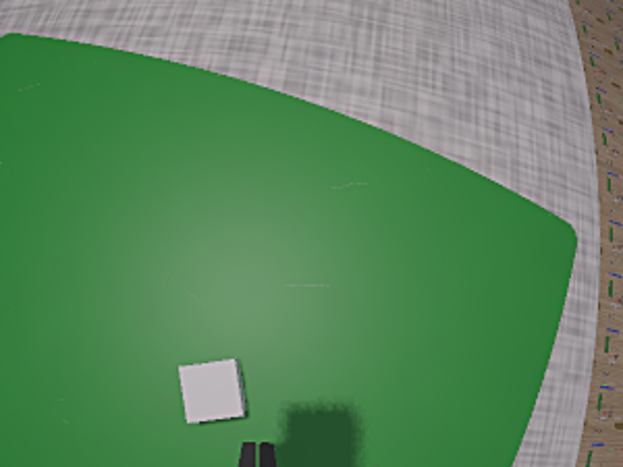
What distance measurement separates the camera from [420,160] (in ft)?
1.085

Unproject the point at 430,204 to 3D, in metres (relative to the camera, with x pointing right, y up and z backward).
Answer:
(0.087, 0.023, -0.322)

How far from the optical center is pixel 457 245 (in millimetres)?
316

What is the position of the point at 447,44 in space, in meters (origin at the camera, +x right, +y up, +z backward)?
(0.123, 0.171, -0.368)

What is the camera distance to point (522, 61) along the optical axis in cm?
37.4

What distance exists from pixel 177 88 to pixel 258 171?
9.8cm

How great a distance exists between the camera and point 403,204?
1.050 ft

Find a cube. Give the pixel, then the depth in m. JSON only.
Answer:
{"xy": [212, 391], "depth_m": 0.242}

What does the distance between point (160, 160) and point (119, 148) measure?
0.036 metres

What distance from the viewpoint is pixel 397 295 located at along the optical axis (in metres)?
0.302

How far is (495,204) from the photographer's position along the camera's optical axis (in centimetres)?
32.8

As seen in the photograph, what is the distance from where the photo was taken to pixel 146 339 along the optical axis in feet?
0.914

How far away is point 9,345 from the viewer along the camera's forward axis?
0.876 feet
